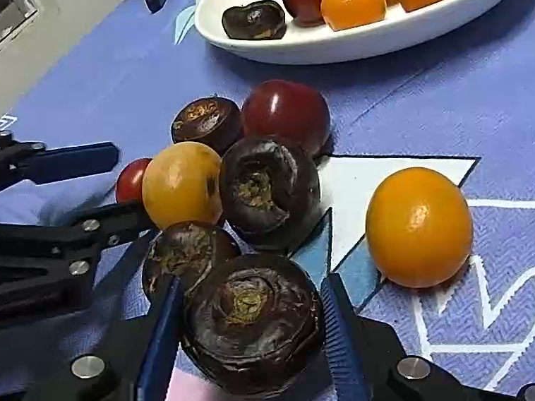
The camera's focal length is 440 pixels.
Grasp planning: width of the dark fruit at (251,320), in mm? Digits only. 36
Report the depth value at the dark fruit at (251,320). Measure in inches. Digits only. 4.3
